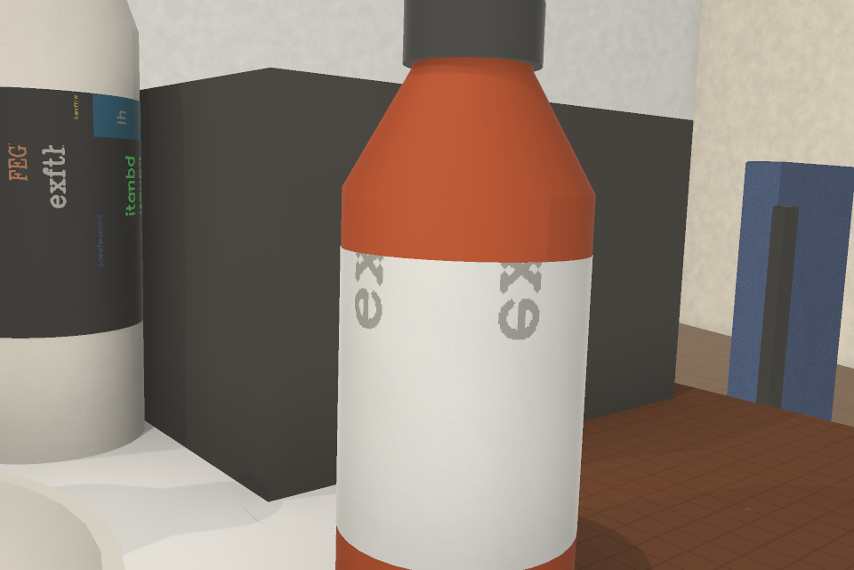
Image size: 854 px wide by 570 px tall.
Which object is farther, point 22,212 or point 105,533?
point 22,212

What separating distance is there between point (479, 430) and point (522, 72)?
0.236 ft

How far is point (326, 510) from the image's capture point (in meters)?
0.23

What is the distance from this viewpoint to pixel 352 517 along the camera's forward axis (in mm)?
170

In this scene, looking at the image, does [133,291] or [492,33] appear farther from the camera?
[133,291]

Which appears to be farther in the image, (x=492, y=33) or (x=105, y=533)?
(x=492, y=33)

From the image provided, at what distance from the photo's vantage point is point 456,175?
151 mm

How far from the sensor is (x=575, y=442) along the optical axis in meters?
0.17

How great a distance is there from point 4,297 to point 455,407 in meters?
0.16

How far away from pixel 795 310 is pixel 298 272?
7.347ft

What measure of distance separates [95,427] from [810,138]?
163.55 inches

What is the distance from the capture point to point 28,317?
0.25m

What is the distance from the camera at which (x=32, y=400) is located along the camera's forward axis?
250mm

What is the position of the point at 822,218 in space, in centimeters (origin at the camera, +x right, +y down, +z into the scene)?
(109.5, -18.4, 224.0)

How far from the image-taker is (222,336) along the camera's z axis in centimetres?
24.5

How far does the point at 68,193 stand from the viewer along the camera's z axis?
0.25 meters

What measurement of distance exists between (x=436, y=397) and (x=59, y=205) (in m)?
0.15

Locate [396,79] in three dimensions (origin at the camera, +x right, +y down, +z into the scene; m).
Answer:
(-0.148, -0.990, 3.907)

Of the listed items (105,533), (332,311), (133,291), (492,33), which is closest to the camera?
(105,533)

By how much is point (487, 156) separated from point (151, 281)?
0.573ft

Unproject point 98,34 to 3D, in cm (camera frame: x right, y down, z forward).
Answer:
(-10.1, -7.7, 24.8)

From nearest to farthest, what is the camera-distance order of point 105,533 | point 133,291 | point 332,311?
1. point 105,533
2. point 332,311
3. point 133,291

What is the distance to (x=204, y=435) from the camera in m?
0.26
